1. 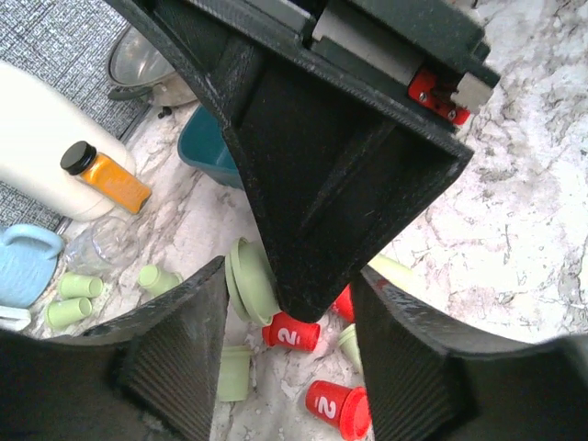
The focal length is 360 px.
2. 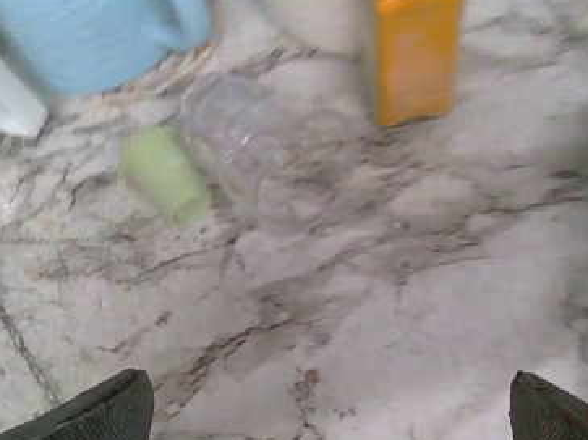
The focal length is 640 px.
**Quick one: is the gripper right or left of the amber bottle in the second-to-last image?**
right

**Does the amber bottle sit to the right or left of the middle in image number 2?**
right

